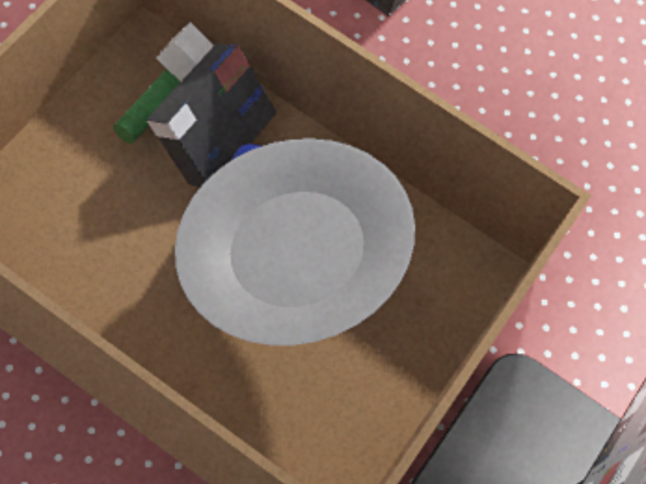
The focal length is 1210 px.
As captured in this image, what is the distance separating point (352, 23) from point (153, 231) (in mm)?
266

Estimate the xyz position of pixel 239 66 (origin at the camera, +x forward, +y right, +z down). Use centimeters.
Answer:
(93.5, -6.5, -13.7)

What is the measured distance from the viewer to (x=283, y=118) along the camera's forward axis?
3.258 feet

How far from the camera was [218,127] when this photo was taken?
93.1cm

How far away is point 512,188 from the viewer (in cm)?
90.6

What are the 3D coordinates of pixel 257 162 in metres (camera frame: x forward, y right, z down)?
(0.878, -0.048, -0.058)

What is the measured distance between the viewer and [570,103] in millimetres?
1045

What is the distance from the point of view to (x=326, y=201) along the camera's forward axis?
2.838ft

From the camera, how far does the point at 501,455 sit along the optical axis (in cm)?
89.3

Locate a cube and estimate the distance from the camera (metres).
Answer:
[185, 51], 0.946 metres

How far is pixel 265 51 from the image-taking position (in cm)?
96.0

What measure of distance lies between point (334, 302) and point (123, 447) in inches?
7.46

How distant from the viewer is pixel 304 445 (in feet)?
2.885

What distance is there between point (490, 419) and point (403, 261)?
164 millimetres
